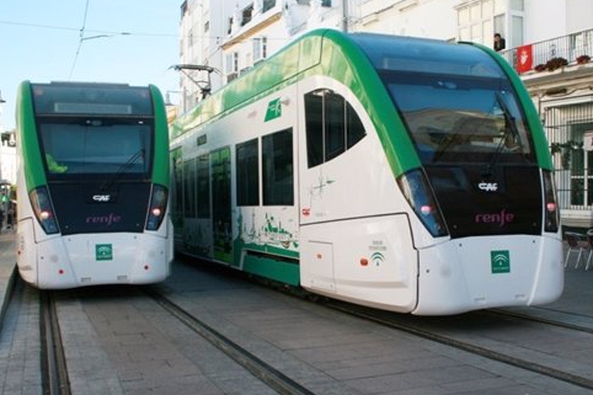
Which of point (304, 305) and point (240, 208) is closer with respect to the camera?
point (304, 305)

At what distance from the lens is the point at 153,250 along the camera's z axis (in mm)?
11272

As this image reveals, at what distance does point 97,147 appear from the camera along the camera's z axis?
37.7 feet

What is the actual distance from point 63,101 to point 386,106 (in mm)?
5765

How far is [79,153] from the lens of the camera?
11376mm

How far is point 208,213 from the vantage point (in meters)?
14.9

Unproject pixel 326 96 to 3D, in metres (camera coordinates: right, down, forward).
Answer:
(0.37, -1.23, 9.13)

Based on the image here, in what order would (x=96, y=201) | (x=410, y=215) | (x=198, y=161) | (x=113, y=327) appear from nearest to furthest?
(x=410, y=215) < (x=113, y=327) < (x=96, y=201) < (x=198, y=161)

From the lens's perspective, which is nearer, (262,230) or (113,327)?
(113,327)

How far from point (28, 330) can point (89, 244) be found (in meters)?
2.00

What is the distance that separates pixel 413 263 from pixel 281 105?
392 cm

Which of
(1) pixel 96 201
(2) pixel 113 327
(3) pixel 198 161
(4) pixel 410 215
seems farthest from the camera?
(3) pixel 198 161

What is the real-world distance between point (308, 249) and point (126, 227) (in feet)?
10.2

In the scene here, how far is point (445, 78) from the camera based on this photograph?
8.56 meters

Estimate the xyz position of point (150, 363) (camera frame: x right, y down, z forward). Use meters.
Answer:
(-1.38, 1.57, 7.09)

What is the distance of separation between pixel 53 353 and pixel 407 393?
12.6ft

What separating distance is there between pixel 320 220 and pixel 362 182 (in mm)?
1156

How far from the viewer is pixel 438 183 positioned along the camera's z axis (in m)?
7.77

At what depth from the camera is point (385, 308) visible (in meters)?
8.21

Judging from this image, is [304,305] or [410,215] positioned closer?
[410,215]

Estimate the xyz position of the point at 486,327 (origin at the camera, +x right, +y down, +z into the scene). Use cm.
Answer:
(221, 151, 854)

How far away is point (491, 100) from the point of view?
8552 millimetres

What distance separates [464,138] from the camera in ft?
26.8
